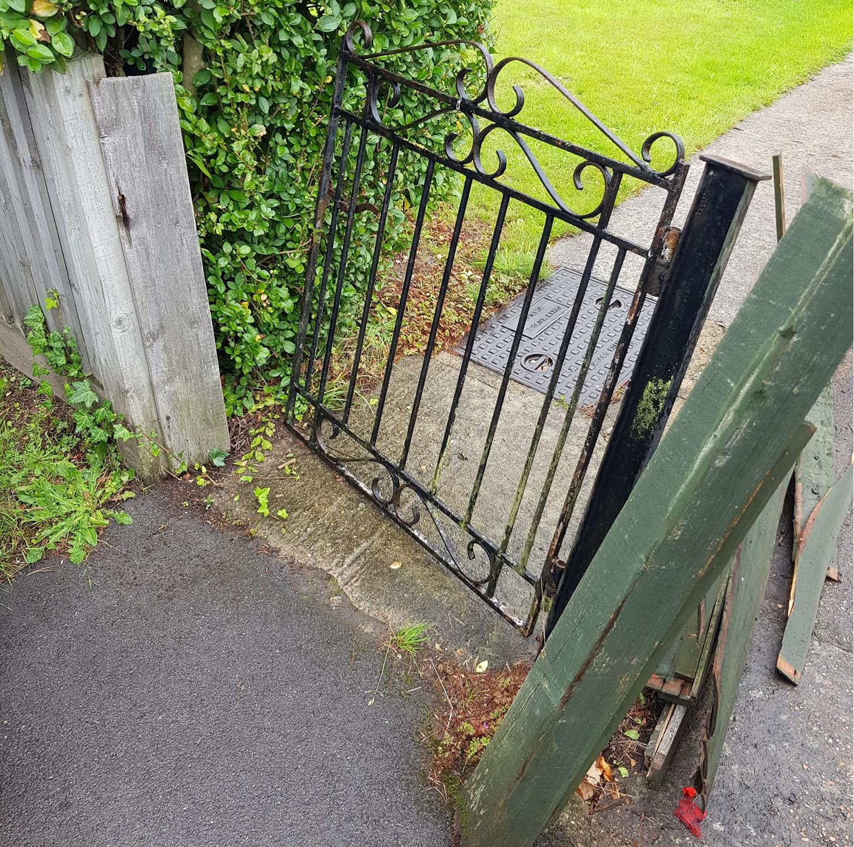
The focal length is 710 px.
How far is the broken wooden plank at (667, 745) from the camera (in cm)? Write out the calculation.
Endpoints: (678, 704), (653, 786)
True span ≈ 26.3 cm
Span in the image = √((678 − 653)² + (786 − 704)²) = 86 px
Distance = focal length × true span ÷ span in the image = 710 × 26.3 ÷ 86 = 217.1 cm
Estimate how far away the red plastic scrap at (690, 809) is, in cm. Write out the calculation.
Endpoints: (685, 786), (699, 838)
True span ≈ 16.3 cm
Span in the image = √((699 − 685)² + (838 − 786)²) = 54 px
Distance = focal length × true span ÷ span in the image = 710 × 16.3 ÷ 54 = 214.3 cm
